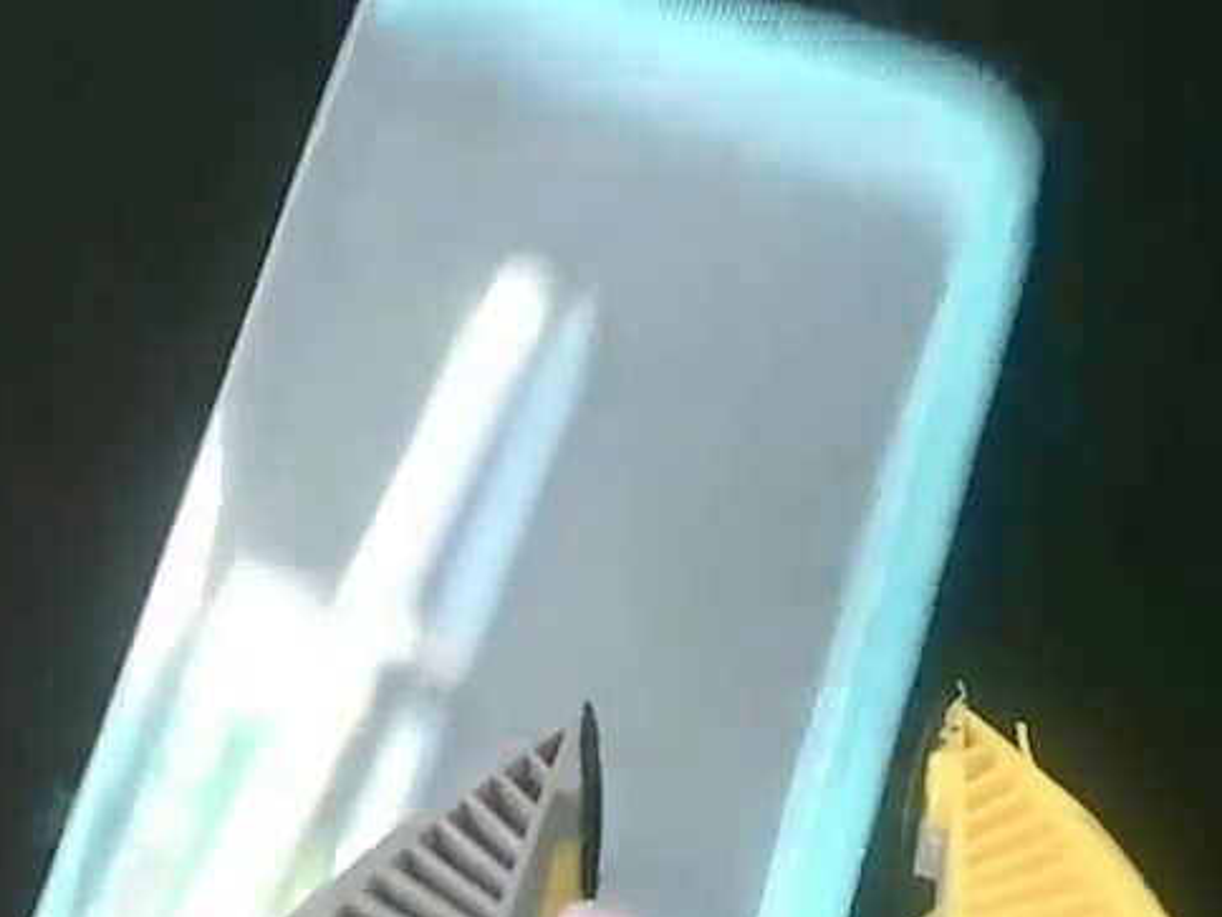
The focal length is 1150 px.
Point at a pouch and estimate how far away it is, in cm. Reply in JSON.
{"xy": [940, 483], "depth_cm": 22.6}
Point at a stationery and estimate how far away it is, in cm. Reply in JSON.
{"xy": [450, 483], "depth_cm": 22.9}
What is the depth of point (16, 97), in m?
0.25
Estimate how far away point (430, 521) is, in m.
0.23
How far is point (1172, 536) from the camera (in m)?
0.22
